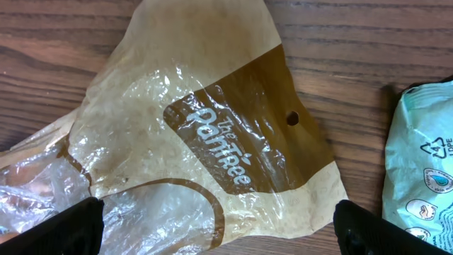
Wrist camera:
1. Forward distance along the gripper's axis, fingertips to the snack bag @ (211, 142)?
0.9 in
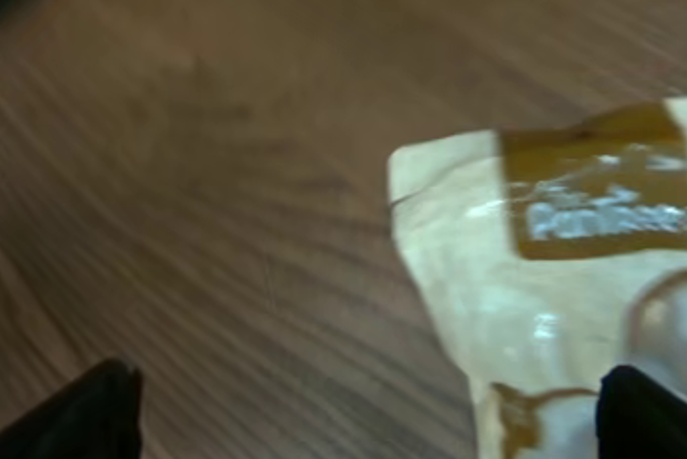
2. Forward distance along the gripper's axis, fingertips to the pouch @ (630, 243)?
5.1 in
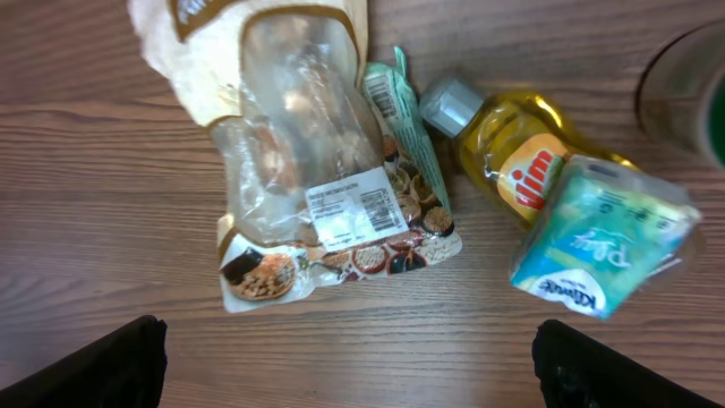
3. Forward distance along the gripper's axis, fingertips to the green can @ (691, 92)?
3.7 in
